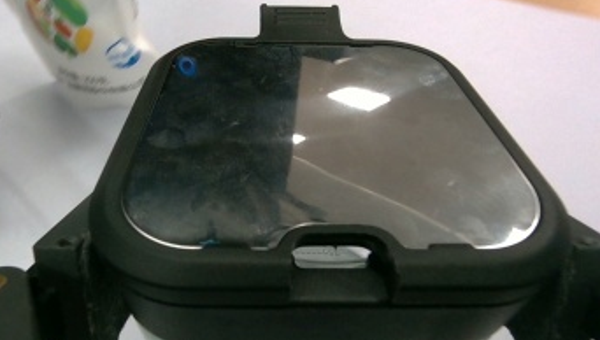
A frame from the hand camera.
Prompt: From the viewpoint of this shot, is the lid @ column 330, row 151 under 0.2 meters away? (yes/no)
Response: yes

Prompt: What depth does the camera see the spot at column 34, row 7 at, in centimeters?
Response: 17.7

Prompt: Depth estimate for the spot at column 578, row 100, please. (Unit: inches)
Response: 8.6

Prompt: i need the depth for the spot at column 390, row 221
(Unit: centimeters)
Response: 6.5

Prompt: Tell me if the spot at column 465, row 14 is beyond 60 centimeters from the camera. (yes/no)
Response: no

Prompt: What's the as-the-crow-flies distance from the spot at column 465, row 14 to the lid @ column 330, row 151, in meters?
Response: 0.256

